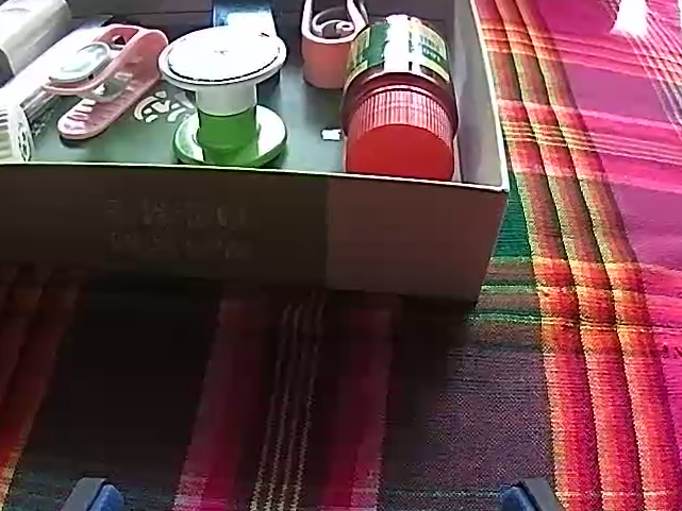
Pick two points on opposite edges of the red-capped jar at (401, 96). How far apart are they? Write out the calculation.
Physical size ≈ 3.0 cm
Opposite edges: (342, 95), (456, 98)
Apparent size = √((456 − 342)² + (98 − 95)²) = 114 px
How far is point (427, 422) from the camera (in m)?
0.135
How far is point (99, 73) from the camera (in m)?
0.185
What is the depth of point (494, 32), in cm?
24.1
